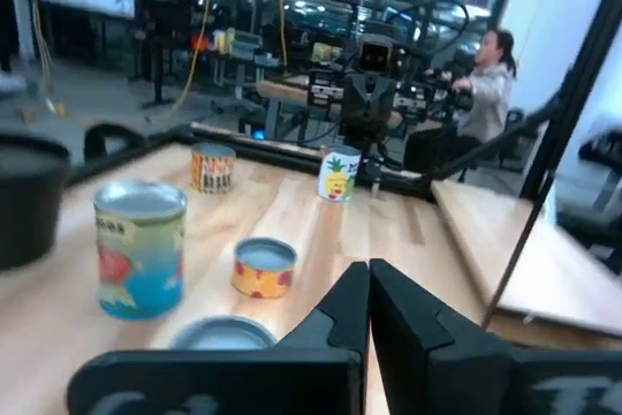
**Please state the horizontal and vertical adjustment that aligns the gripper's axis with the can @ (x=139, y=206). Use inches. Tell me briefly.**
Go 6.3 in to the left and 1.6 in down.

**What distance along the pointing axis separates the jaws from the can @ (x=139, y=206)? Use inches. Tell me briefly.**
6.9 in more.

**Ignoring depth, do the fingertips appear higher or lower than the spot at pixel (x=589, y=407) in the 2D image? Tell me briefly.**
In the 2D image, the fingertips appear higher than the spot at pixel (x=589, y=407).

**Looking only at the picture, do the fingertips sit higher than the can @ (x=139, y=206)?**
No.

